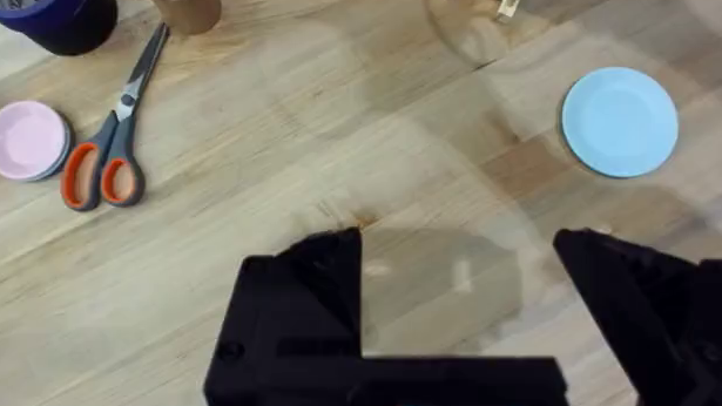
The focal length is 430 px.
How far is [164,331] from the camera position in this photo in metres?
0.408

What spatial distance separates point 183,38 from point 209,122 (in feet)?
0.325

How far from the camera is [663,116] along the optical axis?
16.87 inches

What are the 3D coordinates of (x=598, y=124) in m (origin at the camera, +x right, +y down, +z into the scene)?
(0.238, -0.078, 0.430)

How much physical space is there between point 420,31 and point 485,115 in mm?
113

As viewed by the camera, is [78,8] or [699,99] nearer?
[78,8]

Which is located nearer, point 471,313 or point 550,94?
point 471,313

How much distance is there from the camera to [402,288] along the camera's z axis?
1.352 ft

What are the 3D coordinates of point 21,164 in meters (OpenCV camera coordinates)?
(-0.336, -0.038, 0.424)

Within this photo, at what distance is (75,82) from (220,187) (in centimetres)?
19.3

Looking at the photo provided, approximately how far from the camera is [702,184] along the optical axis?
0.425 meters

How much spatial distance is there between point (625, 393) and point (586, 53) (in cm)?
33.8

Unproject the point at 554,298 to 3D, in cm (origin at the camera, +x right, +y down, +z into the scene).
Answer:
(18.6, 9.2, 40.9)

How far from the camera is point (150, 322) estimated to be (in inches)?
16.12

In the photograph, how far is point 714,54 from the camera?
0.446m

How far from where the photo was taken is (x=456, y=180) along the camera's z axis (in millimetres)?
428

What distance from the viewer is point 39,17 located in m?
0.389

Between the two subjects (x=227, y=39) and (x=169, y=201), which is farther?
(x=227, y=39)

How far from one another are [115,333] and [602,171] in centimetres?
49.8

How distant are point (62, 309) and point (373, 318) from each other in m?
0.300

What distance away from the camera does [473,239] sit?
1.373 feet
